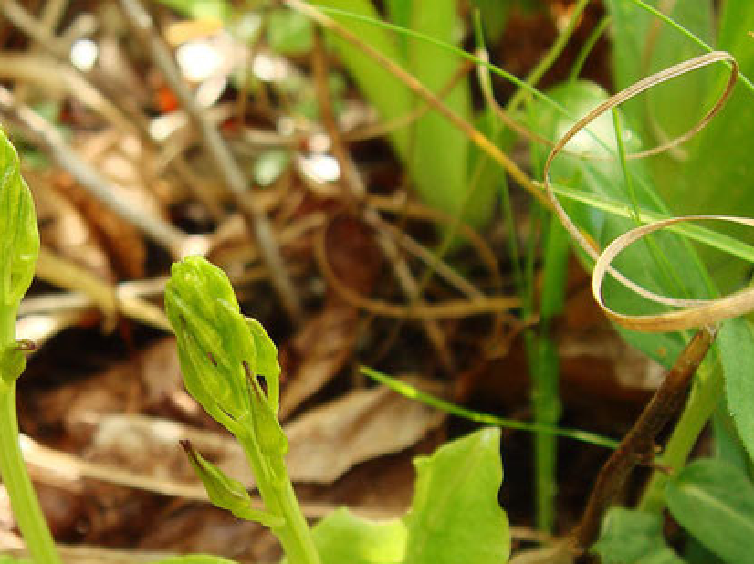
The pale green stem at (35,513) lies at roughly 28.3 cm from the camera.
The direct distance between the pale green stem at (35,513) and the brown twig at (641,438) works out to 11.6 cm.
